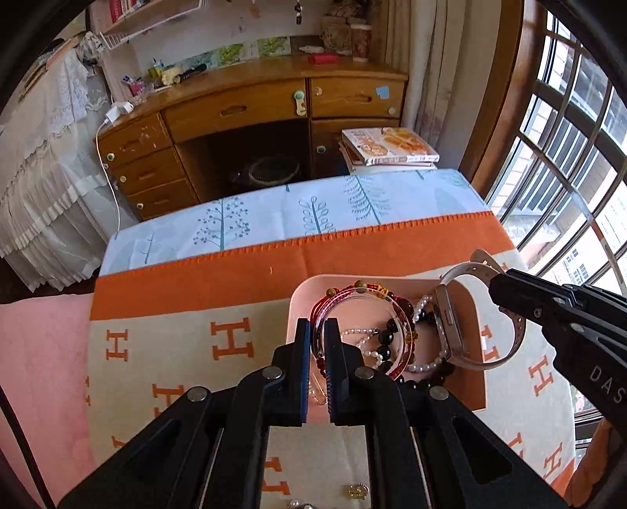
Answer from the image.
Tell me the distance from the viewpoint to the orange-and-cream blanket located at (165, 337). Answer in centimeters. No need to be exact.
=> 23 cm
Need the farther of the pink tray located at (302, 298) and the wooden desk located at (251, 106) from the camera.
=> the wooden desk
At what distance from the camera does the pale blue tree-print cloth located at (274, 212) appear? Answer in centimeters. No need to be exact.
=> 33 cm
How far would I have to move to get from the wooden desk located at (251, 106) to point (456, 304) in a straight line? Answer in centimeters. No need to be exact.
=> 78 cm
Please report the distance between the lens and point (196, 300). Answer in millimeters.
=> 259 mm
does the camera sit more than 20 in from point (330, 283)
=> no
